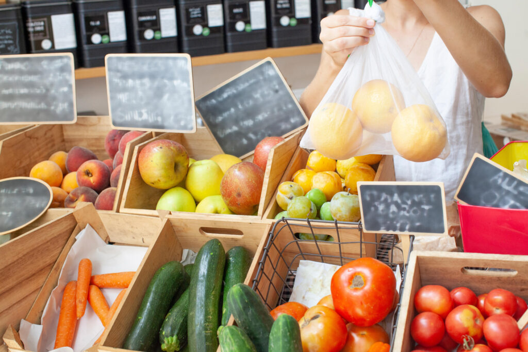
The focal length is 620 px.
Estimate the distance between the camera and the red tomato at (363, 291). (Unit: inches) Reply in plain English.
29.3 in.

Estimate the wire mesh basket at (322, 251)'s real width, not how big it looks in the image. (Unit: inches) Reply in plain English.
Approximately 9.1 in.

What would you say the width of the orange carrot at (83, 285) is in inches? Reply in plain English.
About 0.8 in.

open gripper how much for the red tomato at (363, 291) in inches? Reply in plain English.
Probably around 3.3 in.

